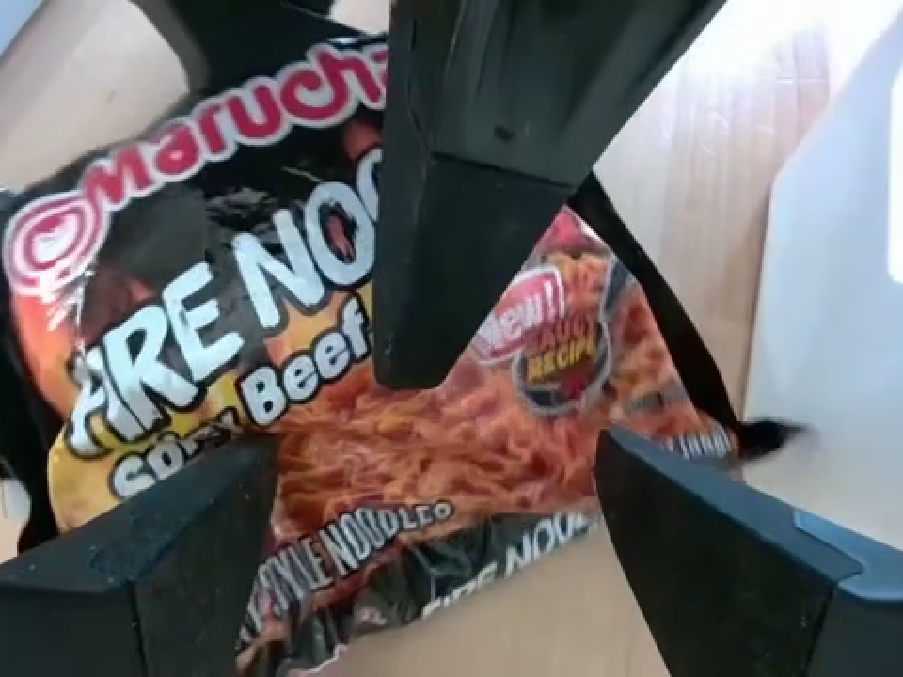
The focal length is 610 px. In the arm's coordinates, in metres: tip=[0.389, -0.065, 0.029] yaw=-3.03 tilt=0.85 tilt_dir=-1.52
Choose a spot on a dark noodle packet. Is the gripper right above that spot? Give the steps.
Dark noodle packet: at (333, 358)
Going straight down, the gripper lands at: (432, 451)
Offset right in the picture ≈ -0.018 m
Offset up in the picture ≈ 0.011 m
Picture right, in the arm's axes = (cos(yaw), sin(yaw)) = (cos(-3.03), sin(-3.03)) = (-0.994, -0.111)
Picture up, in the arm's axes = (-sin(yaw), cos(yaw)) = (0.111, -0.994)
Move = offset right × picture right + offset up × picture up = -0.018 × (-0.994, -0.111) + 0.011 × (0.111, -0.994) = (0.019, -0.009) m
New position = tip + move = (0.389, -0.065) + (0.019, -0.009) = (0.408, -0.074) m
Length of the move = √(0.019² + (-0.009)²) = 0.021 m
Lined up (within 0.02 m)? 0.021 ≥ 0.02, so no
